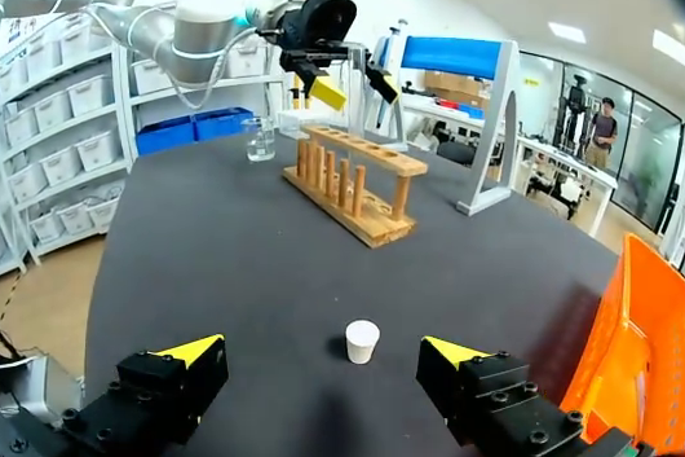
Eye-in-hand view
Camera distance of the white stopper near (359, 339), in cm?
about 15.9cm
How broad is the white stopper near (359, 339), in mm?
about 20mm
